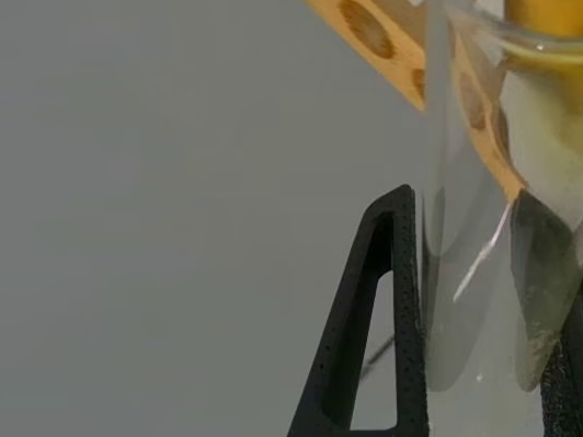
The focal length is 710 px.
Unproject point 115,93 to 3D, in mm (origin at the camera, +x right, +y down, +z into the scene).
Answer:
(-97, -71, 429)

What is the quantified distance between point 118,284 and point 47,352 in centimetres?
5.2

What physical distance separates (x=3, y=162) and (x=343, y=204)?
18.9cm

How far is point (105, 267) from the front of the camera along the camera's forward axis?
1.361ft

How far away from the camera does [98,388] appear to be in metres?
0.406

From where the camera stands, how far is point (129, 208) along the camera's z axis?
419 mm

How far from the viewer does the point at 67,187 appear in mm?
422

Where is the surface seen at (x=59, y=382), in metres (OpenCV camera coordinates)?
(-0.123, 0.089, 0.407)

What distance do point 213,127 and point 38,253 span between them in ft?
0.386

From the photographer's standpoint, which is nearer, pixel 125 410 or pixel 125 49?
pixel 125 410

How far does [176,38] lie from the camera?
43.2 cm

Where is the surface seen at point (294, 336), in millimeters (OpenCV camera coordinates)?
(3, 67, 406)

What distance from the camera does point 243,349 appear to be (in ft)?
1.331

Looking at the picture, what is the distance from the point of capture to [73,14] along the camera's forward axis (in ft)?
1.429

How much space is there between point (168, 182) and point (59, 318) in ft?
0.310

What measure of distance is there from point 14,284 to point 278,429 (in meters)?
0.165

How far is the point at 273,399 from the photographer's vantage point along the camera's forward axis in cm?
40.1

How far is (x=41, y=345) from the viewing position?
1.345ft

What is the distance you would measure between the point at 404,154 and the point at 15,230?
0.726 ft
